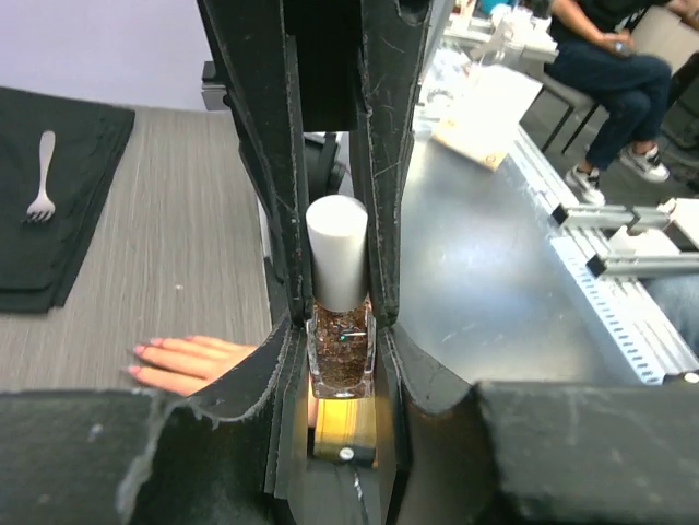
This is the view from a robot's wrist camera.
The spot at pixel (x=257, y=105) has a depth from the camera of 10.2 cm.
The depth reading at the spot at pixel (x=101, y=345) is 41.0 cm.
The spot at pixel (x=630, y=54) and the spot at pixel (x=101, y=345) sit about 254.7 cm from each other.
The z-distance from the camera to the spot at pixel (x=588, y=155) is 244.9 cm.
